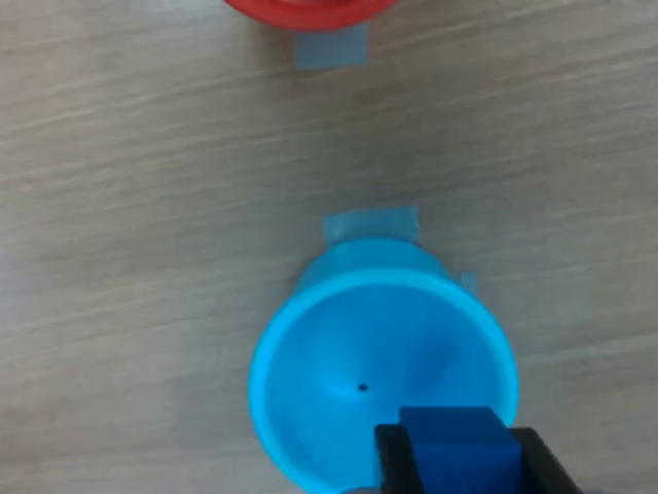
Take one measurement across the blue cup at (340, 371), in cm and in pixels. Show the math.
Physical size ≈ 9.4 cm
Endpoints: (251, 413), (484, 306)
Size in pixels = √((484 - 251)² + (413 - 306)²) = 256 px
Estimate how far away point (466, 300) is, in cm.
22.1
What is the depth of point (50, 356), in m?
0.319
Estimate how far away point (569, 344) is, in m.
0.307
